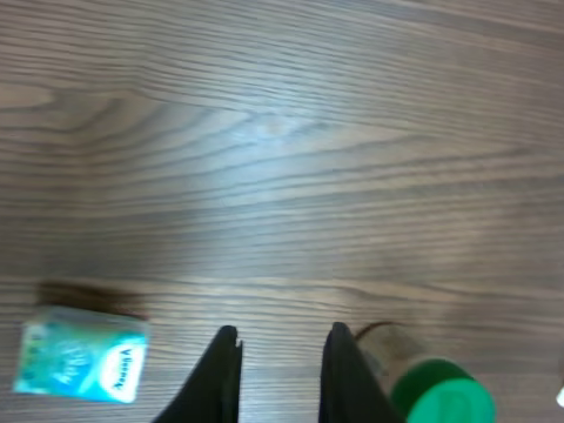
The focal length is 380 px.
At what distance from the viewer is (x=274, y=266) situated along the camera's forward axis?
28.8cm

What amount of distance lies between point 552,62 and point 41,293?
435mm

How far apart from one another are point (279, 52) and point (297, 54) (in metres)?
0.01

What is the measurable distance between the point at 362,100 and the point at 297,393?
235mm

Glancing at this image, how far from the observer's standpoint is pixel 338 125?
0.939 ft

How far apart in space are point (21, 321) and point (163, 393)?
0.11 metres

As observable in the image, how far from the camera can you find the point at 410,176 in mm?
308

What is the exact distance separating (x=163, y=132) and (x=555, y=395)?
435 millimetres

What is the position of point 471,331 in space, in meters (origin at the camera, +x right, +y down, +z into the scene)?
(0.167, 0.106, 0.345)

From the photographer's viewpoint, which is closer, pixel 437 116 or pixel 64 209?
pixel 64 209

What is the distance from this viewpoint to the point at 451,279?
0.33 m

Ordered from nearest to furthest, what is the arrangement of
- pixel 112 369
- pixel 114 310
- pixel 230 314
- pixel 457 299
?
1. pixel 112 369
2. pixel 114 310
3. pixel 230 314
4. pixel 457 299

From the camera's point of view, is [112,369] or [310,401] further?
[310,401]

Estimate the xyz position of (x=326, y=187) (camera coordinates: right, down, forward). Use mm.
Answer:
(33, -18, 290)

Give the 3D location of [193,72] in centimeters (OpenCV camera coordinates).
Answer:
(-6.0, -9.4, 25.4)

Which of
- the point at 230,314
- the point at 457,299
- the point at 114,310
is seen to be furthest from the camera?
the point at 457,299

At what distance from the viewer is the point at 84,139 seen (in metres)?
0.24

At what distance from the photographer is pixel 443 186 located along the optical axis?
0.32 metres

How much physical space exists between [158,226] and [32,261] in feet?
0.28

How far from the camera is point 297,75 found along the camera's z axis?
27.3 cm

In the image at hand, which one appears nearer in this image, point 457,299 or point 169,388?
point 169,388

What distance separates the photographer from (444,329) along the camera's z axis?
33.7 cm

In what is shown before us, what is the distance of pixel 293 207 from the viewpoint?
0.29m
